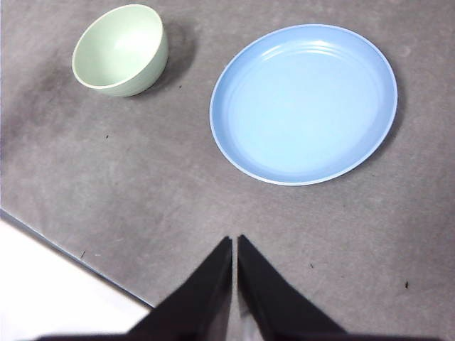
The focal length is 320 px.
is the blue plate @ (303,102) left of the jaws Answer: no
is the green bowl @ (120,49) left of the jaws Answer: yes
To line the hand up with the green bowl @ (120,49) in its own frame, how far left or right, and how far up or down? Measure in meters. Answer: left: 0.165m, up: 0.066m
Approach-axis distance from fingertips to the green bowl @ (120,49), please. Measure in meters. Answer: approx. 0.400m
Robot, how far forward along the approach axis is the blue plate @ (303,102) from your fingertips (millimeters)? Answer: approx. 272mm
